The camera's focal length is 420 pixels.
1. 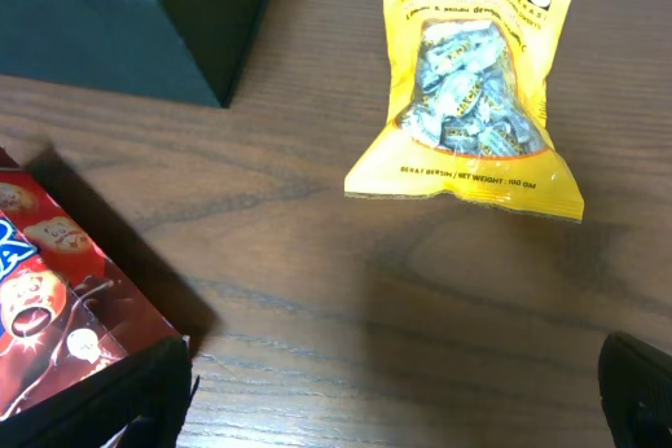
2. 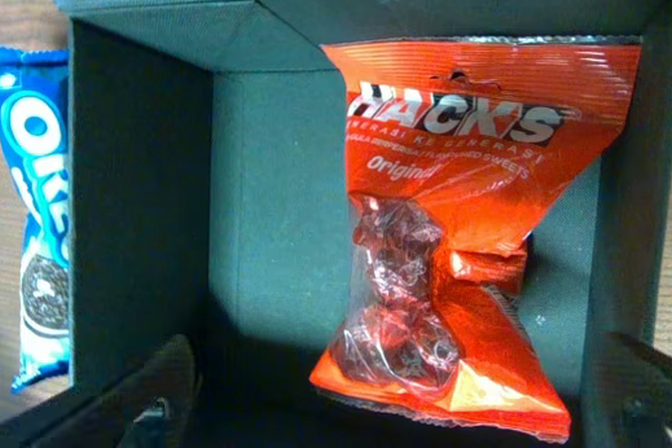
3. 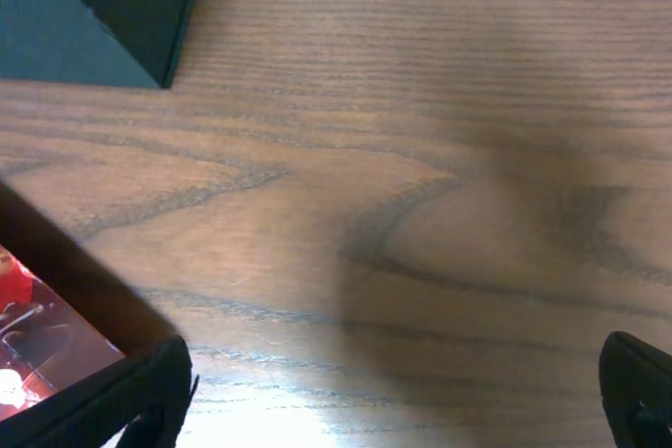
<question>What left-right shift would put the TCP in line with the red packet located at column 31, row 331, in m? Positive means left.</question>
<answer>0.121</answer>
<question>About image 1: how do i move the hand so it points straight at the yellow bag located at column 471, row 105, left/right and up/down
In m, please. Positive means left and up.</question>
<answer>[-0.039, 0.034]</answer>
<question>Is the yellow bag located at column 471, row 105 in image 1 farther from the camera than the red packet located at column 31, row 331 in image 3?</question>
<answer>yes</answer>
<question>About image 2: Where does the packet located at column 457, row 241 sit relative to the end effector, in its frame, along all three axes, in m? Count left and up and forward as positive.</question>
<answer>[-0.023, 0.002, 0.056]</answer>
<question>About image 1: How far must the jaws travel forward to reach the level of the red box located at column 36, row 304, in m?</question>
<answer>0.054</answer>
